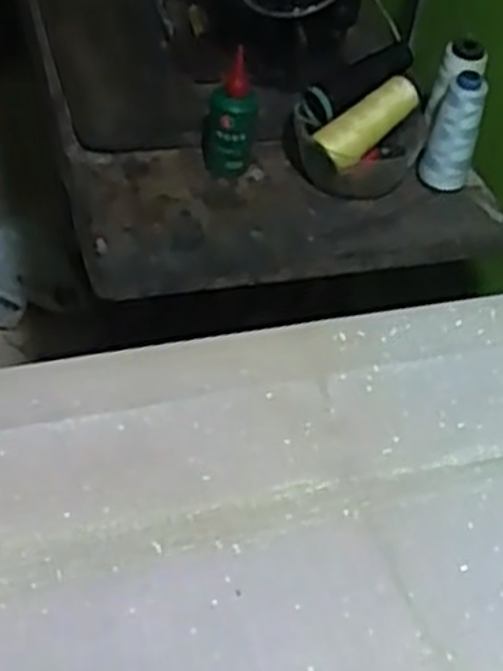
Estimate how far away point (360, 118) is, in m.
0.86
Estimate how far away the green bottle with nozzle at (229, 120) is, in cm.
86.0
